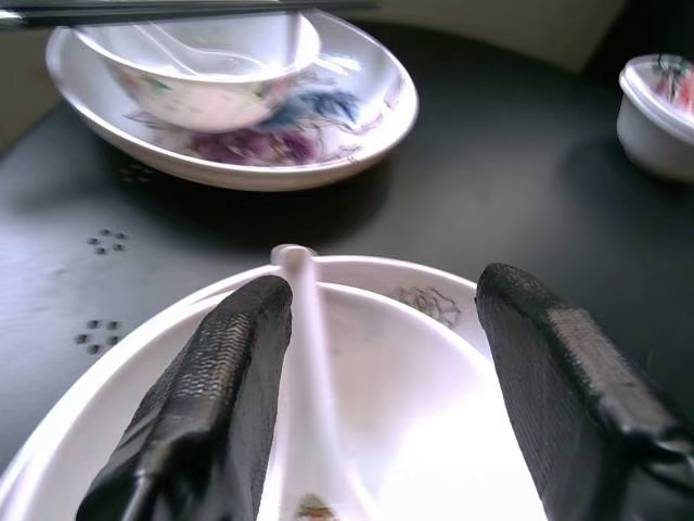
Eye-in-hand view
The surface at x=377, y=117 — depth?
273 mm
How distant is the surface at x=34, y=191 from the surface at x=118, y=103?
65 mm
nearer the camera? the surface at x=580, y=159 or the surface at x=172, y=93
the surface at x=172, y=93
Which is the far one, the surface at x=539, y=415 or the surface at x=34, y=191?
the surface at x=34, y=191
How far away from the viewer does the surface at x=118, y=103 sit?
242 mm
